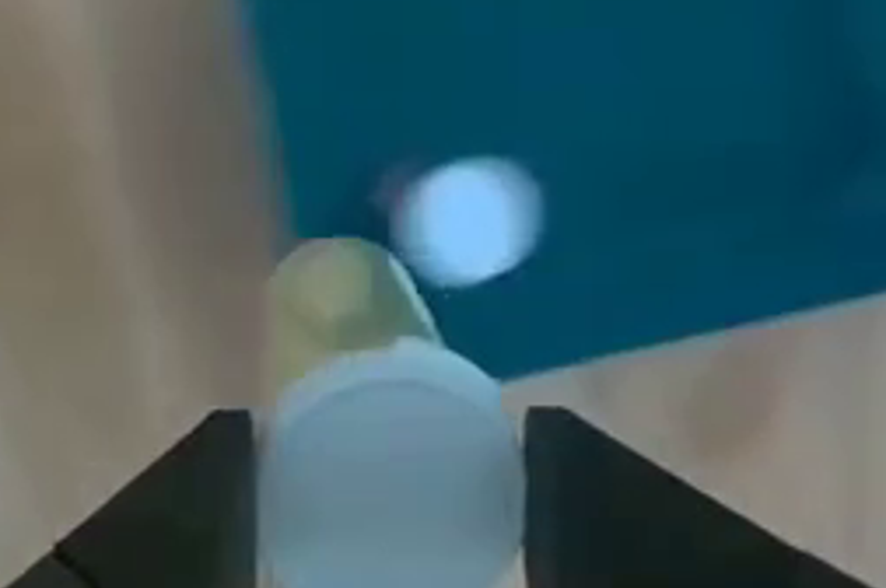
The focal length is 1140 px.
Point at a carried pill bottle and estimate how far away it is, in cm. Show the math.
Position in the image: (386, 474)
Edges: (264, 434), (516, 434)
Size in the image = 516 - 264 = 252 px
Real size ~ 2.3 cm
Distance = focal length * real size / size in the image = 1140 * 2.3 / 252 = 10.4 cm
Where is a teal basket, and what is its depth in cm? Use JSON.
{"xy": [807, 8], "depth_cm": 31.1}
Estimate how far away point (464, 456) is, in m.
0.103
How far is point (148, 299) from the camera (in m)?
0.305
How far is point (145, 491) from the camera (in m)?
0.086
